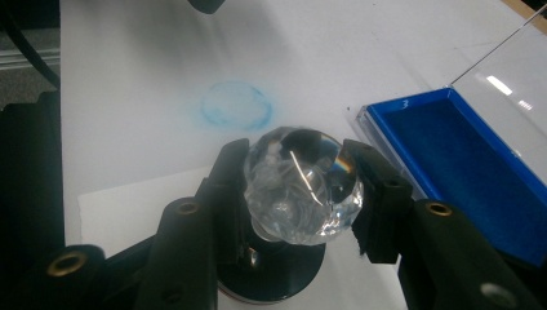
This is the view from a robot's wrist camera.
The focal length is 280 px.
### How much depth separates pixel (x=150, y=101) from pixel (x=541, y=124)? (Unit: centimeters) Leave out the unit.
5.4

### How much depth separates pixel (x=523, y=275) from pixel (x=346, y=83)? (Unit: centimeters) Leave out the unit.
16.6

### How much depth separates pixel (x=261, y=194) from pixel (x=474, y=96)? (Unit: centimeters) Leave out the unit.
16.4

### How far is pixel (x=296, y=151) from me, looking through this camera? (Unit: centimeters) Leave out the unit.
8.4

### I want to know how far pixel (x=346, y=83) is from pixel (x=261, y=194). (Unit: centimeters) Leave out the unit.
17.2

